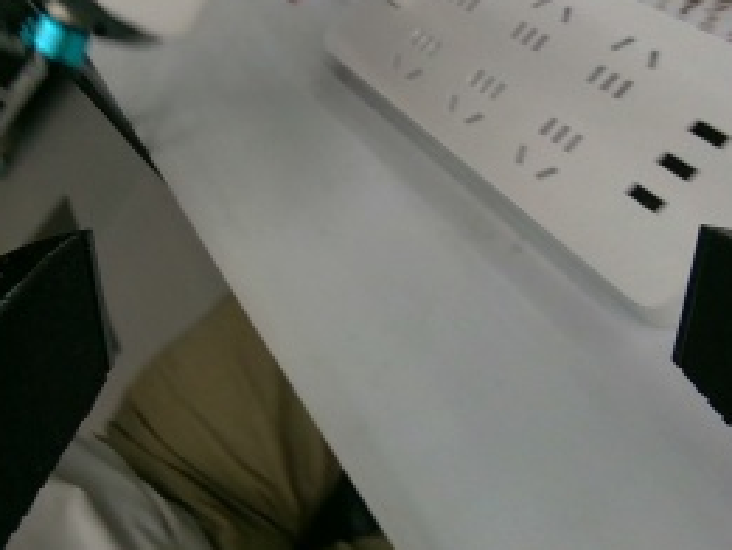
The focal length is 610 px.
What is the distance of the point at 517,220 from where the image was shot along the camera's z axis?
0.261 m

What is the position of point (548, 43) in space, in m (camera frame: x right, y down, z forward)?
(0.072, -0.092, 0.243)

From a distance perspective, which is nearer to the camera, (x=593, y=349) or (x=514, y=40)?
(x=593, y=349)

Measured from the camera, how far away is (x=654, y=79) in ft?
0.711

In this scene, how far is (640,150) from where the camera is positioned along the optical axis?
8.38 inches

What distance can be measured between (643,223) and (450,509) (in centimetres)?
12.8

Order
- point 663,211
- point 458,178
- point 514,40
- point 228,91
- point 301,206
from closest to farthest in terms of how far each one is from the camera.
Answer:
1. point 663,211
2. point 514,40
3. point 458,178
4. point 301,206
5. point 228,91

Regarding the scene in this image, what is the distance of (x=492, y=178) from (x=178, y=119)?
0.841 ft

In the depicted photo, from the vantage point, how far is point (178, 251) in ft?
4.380

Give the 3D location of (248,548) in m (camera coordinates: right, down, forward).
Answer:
(-0.086, 0.198, 0.443)

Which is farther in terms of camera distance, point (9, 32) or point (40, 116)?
point (40, 116)

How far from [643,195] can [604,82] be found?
0.156 ft

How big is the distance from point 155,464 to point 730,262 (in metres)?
0.472

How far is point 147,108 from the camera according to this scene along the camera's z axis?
0.434 meters

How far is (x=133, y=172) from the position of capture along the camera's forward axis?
1.513m

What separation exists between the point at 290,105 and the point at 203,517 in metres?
0.307

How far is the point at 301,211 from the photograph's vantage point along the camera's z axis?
1.070ft

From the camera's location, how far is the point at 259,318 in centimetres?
32.0

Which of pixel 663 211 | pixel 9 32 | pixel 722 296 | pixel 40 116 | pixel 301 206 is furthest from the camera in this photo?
pixel 40 116

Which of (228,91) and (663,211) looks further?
(228,91)

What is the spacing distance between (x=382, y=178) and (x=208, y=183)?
12.7 centimetres

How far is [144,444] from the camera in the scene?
0.492 metres

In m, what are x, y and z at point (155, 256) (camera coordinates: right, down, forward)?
(-0.483, -0.042, 1.370)
